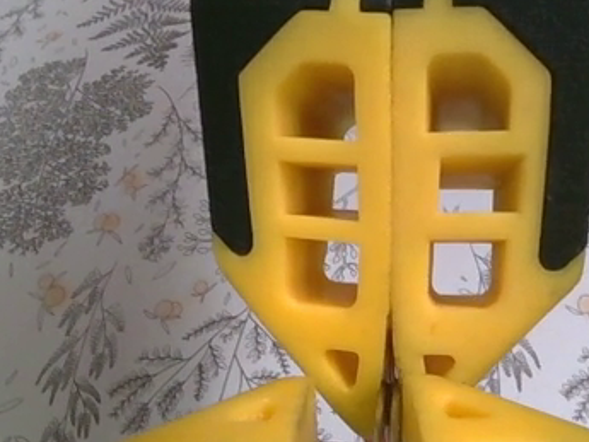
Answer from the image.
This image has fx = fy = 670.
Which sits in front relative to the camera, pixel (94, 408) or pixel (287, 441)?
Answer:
Pixel (287, 441).
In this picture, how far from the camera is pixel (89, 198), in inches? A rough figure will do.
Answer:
15 in.
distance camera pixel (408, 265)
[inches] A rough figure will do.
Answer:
4 in.
